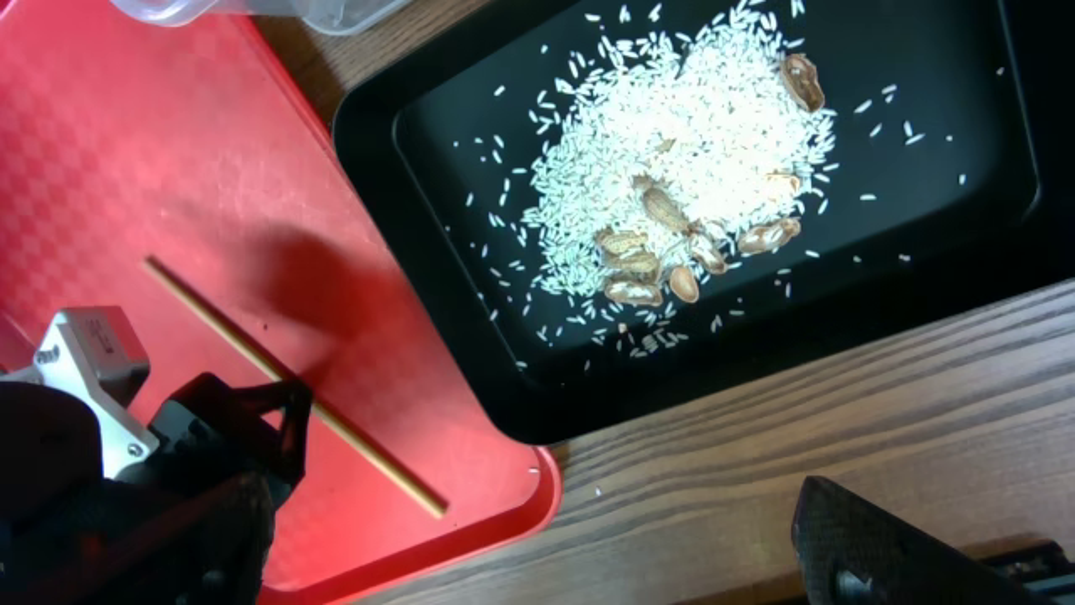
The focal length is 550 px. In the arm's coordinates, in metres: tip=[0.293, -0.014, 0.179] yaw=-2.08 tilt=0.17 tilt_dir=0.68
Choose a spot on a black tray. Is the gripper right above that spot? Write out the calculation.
Black tray: at (931, 44)
Where the gripper would land: (593, 238)
Offset right in the image ≈ 0.130 m
Offset up in the image ≈ 0.085 m
Image right, in the arm's axes = (cos(yaw), sin(yaw)) = (cos(-2.08), sin(-2.08)) = (-0.487, -0.873)
Image up, in the arm's axes = (-sin(yaw), cos(yaw)) = (0.873, -0.487)
Move = offset right × image right + offset up × image up = 0.130 × (-0.487, -0.873) + 0.085 × (0.873, -0.487) = (0.011, -0.155) m
New position = tip + move = (0.293, -0.014) + (0.011, -0.155) = (0.304, -0.169) m
Distance to move = √(0.011² + (-0.155)²) = 0.155 m
Lined up (within 0.02 m)? 0.155 ≥ 0.02, so no
